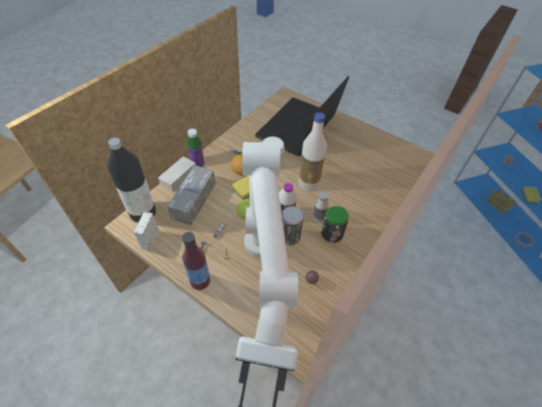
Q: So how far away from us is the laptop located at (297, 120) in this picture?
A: The depth is 1.53 m.
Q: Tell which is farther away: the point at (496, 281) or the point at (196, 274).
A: The farther one is the point at (496, 281).
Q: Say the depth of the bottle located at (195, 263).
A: The bottle located at (195, 263) sits about 0.95 m away.
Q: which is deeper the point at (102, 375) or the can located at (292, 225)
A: The point at (102, 375) is deeper.
